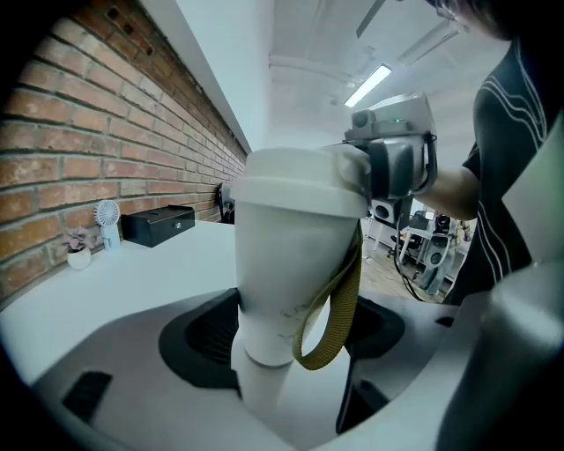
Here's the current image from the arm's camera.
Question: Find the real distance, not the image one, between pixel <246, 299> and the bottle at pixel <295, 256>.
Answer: Roughly 60 mm.

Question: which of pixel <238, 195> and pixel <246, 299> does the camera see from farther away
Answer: Pixel <246, 299>.

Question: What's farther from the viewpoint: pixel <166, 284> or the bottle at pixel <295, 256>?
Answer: Pixel <166, 284>.

